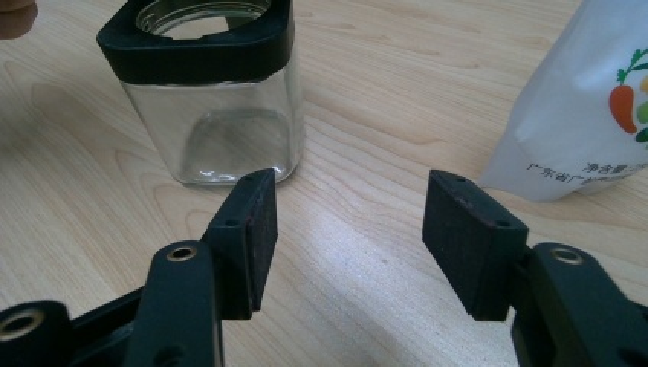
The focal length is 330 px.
**Question:** Tell me how far into the scene the spot at pixel (48, 234) sits, measured from the camera. No need to be exact. Write numbers in words.
**Answer:** Six inches.

**Question:** i need the depth for the spot at pixel (554, 233)
No need to be exact. Write numbers in words.
**Answer:** Six inches.

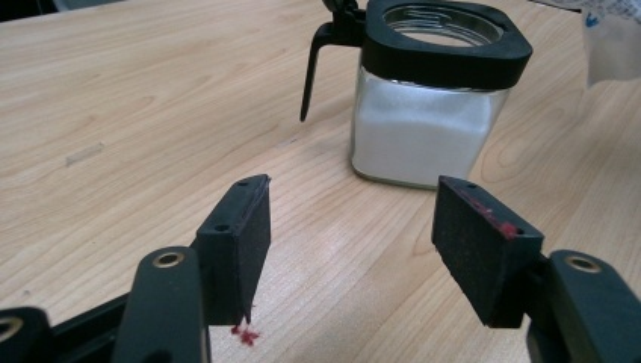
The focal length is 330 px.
**Question:** Tell me how far into the scene the spot at pixel (348, 209) sits, measured from the camera. No need to be exact. Write numbers in words.
**Answer:** Seven inches.

**Question:** i need the depth for the spot at pixel (108, 99)
No need to be exact. Write numbers in words.
**Answer:** Ten inches.

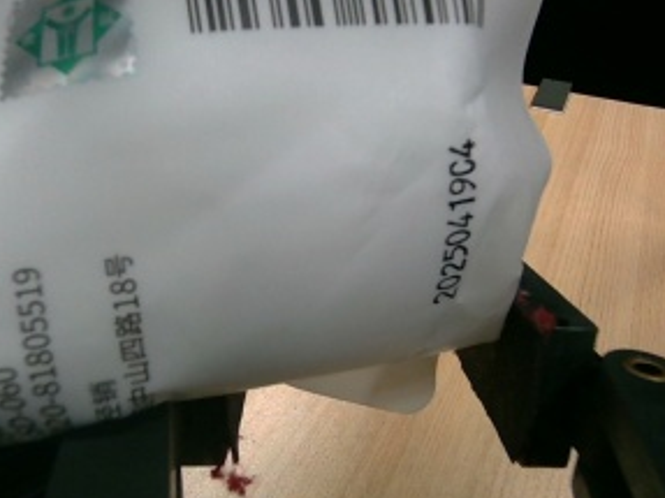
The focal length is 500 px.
**Question:** Tell me how far into the scene the spot at pixel (592, 448) sits, measured from the camera. No need to be exact. Write numbers in words.
**Answer:** Three inches.

**Question:** i need the depth for the spot at pixel (8, 420)
No need to be exact. Write numbers in words.
**Answer:** Two inches.

